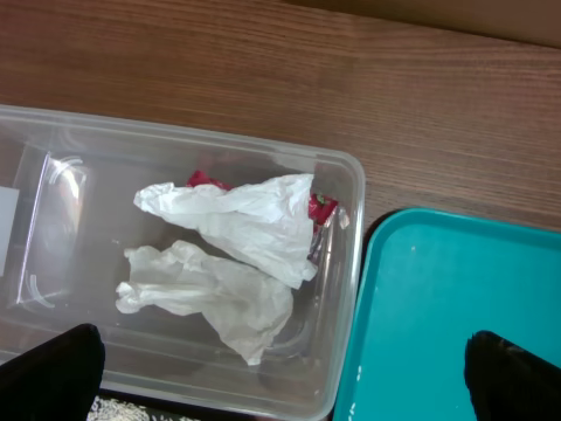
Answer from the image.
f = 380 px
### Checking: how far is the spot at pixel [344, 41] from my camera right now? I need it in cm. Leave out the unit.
37.9

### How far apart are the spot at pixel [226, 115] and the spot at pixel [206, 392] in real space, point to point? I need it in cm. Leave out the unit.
25.7

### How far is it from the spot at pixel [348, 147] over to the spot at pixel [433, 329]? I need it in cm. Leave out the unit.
18.7

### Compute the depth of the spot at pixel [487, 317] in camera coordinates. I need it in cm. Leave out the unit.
34.4

